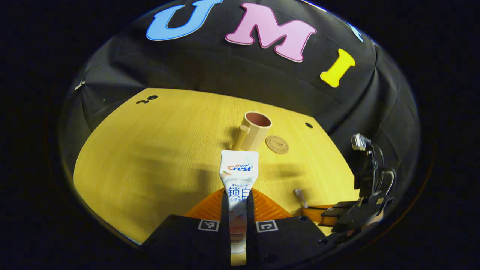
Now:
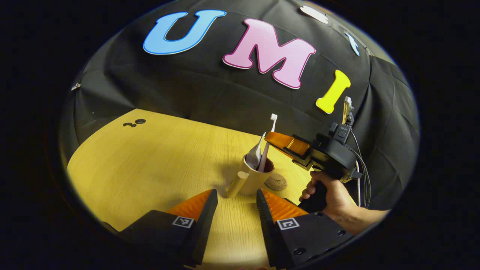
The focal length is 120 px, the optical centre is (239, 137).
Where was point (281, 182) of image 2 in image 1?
[283, 146]
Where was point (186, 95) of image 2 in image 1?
[193, 70]
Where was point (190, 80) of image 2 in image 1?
[196, 57]
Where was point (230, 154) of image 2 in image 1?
[236, 118]
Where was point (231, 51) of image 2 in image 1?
[232, 31]
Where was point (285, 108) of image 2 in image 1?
[289, 79]
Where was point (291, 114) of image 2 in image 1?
[296, 84]
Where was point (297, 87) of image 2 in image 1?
[300, 60]
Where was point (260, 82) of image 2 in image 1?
[263, 56]
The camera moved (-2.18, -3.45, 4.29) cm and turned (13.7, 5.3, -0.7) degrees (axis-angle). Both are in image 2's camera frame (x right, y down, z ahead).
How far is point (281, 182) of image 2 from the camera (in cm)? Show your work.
Match in image 1: (283, 146)
Lens distortion: too large to triangulate
Estimated depth ≈ 34.5 cm
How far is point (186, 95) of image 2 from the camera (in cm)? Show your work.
Match in image 1: (193, 70)
Lens distortion: too large to triangulate
Estimated depth ≈ 45.1 cm
